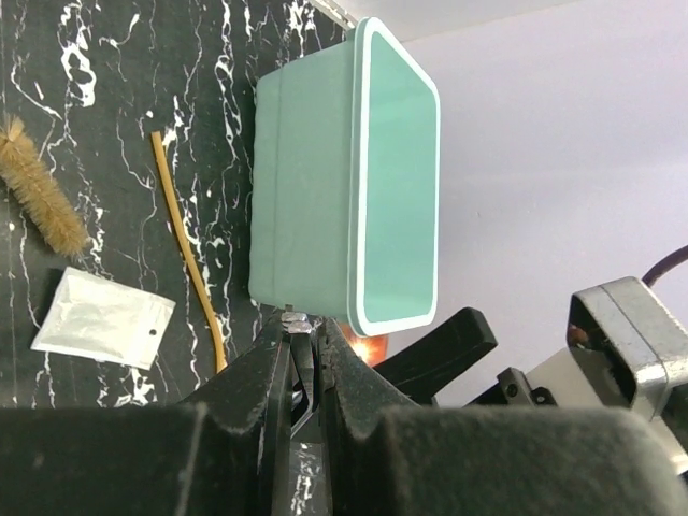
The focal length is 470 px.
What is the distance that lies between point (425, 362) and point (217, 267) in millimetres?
281

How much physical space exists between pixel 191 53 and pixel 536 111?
0.525m

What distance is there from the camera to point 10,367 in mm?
282

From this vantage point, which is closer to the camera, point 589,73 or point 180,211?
point 180,211

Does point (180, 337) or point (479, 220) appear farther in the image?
point (479, 220)

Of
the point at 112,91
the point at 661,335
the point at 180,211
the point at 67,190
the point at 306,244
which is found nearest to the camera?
the point at 661,335

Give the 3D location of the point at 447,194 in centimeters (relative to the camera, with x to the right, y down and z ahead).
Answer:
(17.0, -10.5, 78.2)

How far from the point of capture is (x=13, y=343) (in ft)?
0.930

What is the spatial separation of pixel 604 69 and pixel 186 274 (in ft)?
2.103

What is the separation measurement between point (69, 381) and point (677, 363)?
34.8 centimetres

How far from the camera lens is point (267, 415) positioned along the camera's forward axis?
68 mm

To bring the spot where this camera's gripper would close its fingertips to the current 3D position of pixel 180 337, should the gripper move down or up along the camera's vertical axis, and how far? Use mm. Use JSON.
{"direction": "down", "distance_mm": 52}

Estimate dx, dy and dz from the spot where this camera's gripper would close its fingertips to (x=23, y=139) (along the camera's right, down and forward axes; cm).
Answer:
(-18.2, -9.1, 11.8)

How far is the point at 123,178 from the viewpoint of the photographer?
35.6 cm

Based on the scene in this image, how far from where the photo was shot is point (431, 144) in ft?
1.956

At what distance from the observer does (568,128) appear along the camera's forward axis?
0.702 metres

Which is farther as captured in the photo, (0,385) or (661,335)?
(0,385)

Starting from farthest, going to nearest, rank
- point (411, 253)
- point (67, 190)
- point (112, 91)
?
point (411, 253) → point (112, 91) → point (67, 190)

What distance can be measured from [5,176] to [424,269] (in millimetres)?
449

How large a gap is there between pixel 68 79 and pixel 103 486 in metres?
0.367

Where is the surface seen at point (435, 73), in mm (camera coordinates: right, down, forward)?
(152, -306, 785)

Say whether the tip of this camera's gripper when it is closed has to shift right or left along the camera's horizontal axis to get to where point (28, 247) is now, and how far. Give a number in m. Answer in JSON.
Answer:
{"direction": "left", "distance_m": 0.196}

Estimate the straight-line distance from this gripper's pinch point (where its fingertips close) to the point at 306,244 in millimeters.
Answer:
290

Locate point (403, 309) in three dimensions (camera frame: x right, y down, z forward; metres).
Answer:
(0.073, 0.064, 0.584)

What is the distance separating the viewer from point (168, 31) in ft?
1.291

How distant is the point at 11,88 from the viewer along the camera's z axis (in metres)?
0.282

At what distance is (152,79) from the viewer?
380 millimetres
